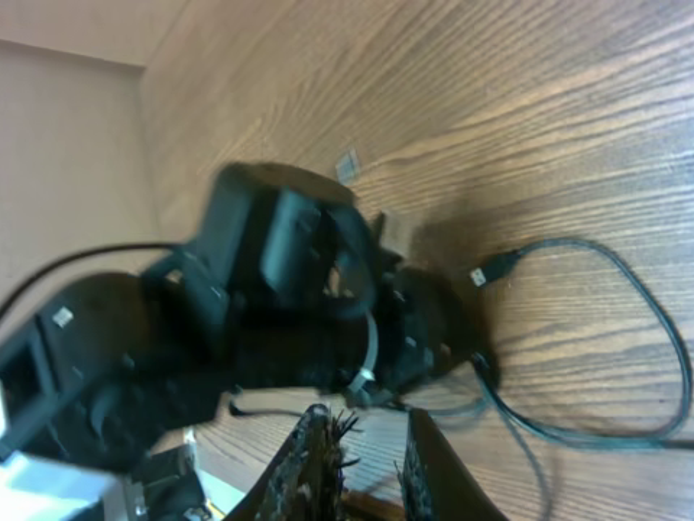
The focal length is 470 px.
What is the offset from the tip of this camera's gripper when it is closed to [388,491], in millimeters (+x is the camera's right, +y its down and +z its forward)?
(38, 209, 398)

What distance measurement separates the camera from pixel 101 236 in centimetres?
93.5

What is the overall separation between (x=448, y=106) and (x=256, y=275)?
0.237 meters

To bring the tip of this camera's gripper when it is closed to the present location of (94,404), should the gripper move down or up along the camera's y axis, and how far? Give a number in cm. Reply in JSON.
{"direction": "down", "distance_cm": 2.3}

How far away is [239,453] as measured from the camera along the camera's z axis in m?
0.796

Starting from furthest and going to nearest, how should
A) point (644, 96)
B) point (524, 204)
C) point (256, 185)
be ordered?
1. point (524, 204)
2. point (644, 96)
3. point (256, 185)

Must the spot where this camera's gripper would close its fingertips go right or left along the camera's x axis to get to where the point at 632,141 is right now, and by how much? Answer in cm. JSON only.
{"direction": "right", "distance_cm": 16.6}

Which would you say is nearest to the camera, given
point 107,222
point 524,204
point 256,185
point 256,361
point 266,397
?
point 256,185

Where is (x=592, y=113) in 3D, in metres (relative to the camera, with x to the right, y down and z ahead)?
(0.156, -0.093, 0.287)

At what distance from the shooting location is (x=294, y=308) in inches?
9.45

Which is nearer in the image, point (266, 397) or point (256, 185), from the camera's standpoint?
point (256, 185)

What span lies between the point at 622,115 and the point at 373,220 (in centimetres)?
24.0

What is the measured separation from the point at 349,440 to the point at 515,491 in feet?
0.720

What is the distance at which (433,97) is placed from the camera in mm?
388

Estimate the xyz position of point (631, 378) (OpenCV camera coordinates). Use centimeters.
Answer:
(18.1, 7.5, 28.6)

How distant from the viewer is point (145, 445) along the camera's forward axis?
21.0 cm

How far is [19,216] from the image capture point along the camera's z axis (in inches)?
33.97

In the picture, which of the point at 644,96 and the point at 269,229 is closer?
the point at 269,229

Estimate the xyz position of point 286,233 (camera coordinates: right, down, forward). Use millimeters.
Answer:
(-27, -12, 220)

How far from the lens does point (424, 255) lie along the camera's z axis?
415 mm

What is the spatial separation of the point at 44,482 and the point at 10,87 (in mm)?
934

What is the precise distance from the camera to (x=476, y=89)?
1.159ft

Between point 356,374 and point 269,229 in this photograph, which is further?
point 356,374

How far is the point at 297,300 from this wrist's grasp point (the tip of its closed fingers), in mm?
145

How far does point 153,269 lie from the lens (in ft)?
0.857

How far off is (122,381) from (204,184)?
62.9 centimetres

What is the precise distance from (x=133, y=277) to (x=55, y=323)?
0.129 feet
